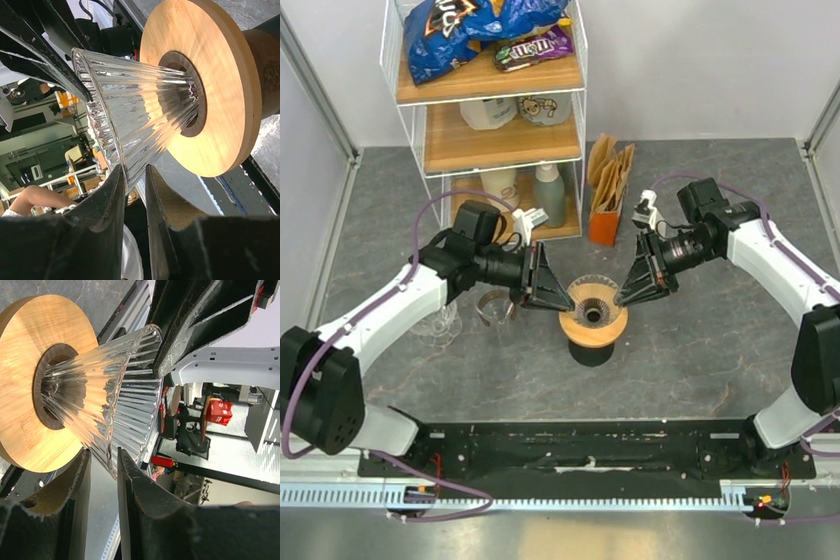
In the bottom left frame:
Prompt: Would you say point [52, 470] sits under 30 centimeters away from the camera? Write 1 for yes and 0 for no.
Response: 1

Prompt: Calculate the distance from point [221, 334] to point [74, 394]. Measure in centimetres.
Response: 11.9 centimeters

Prompt: I'm wondering how far point [52, 470] is from point [243, 379]. Measure in centimetres.
Response: 37.1 centimeters

Prompt: Let me know the depth of point [221, 334]. Measure in centimetres.
Response: 19.2 centimeters

Prompt: Distance of point [129, 465] from the lens (centimetres)?
Response: 11.0 centimeters

